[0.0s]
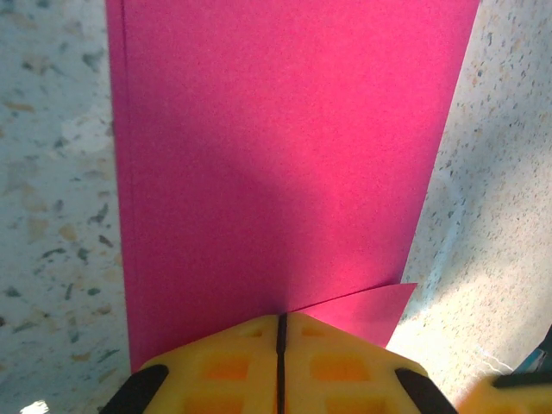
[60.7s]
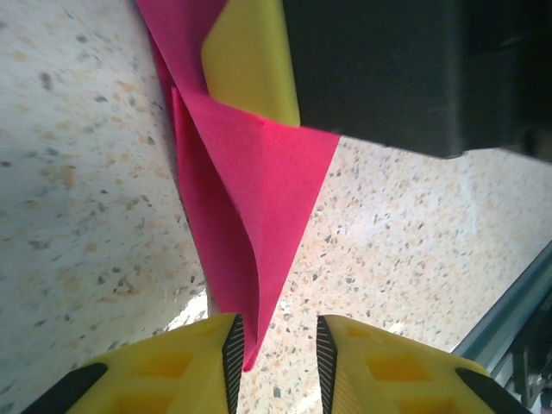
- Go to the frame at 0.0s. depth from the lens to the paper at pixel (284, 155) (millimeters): 72
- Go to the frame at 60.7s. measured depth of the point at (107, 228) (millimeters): 95
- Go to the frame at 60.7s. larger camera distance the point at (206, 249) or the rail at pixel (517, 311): rail at pixel (517, 311)
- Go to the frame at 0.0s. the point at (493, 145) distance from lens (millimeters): 142
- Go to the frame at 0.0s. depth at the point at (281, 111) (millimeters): 68
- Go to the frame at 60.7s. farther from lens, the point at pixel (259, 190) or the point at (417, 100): point at pixel (259, 190)
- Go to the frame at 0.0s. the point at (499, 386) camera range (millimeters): 103
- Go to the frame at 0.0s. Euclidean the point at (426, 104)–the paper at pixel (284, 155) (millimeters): 52
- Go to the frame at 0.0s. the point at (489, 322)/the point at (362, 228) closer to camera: point at (362, 228)
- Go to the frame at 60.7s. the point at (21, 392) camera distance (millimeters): 84
